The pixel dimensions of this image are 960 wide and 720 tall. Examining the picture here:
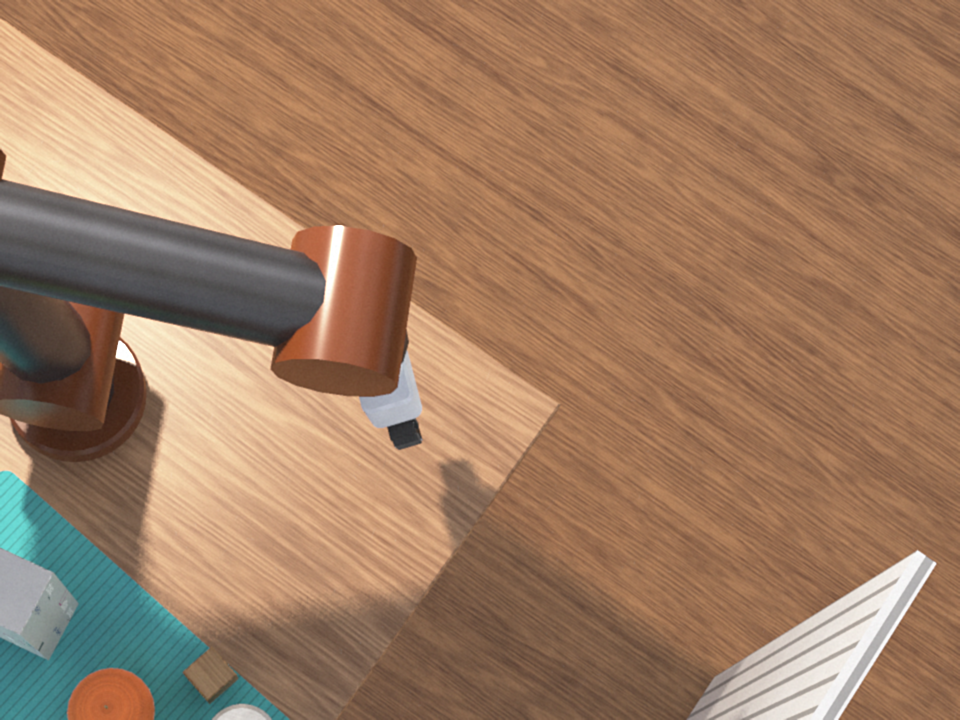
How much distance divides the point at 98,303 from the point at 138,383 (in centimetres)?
42.3

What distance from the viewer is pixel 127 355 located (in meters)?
1.932

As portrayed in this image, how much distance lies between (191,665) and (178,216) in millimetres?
467

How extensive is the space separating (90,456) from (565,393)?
96.9 centimetres

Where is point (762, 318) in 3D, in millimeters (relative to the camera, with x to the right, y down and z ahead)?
(405, -59, 2796)

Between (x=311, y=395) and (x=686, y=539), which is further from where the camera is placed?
(x=686, y=539)

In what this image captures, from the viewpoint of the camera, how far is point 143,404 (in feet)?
6.354

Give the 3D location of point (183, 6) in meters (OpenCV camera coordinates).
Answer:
(-0.435, -0.518, 2.863)

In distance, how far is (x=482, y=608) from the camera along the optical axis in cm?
265.3

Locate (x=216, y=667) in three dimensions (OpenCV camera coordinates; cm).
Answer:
(-25.0, 29.2, 185.3)

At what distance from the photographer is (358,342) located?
1551 mm

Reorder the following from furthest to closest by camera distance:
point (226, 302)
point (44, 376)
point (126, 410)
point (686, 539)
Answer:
point (686, 539) → point (126, 410) → point (44, 376) → point (226, 302)

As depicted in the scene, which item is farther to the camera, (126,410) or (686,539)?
(686,539)

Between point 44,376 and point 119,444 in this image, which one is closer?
point 44,376

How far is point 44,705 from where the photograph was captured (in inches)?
73.50

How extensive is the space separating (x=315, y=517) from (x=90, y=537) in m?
0.221

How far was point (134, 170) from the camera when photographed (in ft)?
6.634

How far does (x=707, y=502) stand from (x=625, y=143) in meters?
0.543

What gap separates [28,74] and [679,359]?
1.090 meters

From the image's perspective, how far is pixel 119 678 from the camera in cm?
181.7

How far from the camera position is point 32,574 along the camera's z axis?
1722 mm

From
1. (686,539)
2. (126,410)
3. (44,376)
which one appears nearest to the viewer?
(44,376)

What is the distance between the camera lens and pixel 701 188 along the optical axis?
2844 millimetres
